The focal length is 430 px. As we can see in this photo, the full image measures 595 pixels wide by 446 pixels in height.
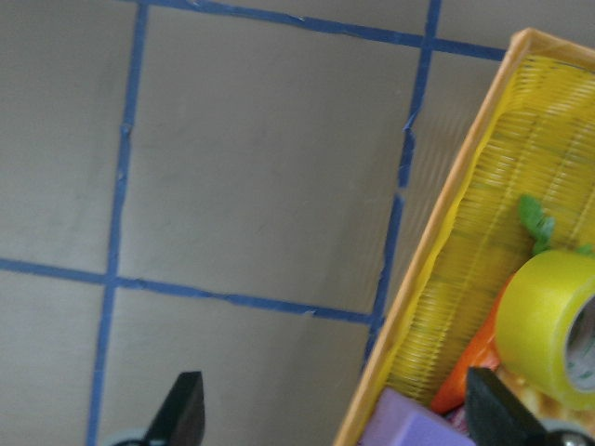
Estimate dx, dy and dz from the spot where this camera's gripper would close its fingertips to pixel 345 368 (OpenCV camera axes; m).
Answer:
(0.027, 0.073, 0.225)

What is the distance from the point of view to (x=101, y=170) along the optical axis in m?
0.36

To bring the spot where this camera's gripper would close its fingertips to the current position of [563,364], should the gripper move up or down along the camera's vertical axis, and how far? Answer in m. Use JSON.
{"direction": "down", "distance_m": 0.040}

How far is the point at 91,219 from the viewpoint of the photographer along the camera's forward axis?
0.37m

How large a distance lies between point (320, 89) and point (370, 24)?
6.6 cm

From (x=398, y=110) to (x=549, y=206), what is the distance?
6.00 inches

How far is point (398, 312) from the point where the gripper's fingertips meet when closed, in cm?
16.0

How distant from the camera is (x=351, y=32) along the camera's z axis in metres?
0.35

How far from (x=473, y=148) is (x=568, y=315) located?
5.15 inches

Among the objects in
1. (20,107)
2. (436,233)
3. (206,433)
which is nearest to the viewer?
(436,233)

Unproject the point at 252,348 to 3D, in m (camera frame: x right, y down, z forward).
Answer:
(-0.045, 0.115, 0.383)

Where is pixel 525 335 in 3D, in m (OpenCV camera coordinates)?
(0.161, 0.084, 0.310)

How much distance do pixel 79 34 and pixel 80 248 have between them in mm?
179

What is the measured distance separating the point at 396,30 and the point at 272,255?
21.4cm

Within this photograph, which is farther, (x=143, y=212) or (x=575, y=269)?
(x=143, y=212)

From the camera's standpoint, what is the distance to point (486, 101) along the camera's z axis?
284mm

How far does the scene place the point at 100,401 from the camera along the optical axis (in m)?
0.39

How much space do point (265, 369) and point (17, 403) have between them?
230 mm

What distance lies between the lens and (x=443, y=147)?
1.189 ft

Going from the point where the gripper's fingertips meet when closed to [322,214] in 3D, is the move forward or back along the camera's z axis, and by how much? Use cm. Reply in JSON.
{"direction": "forward", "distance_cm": 21.0}

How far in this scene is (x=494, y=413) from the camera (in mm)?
124

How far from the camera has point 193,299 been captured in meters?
0.38

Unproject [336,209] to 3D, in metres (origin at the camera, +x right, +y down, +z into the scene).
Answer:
(0.028, -0.009, 0.369)

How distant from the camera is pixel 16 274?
376 mm

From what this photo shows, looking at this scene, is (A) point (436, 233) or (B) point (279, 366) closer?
(A) point (436, 233)

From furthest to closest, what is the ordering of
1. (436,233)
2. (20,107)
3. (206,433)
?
(206,433)
(20,107)
(436,233)
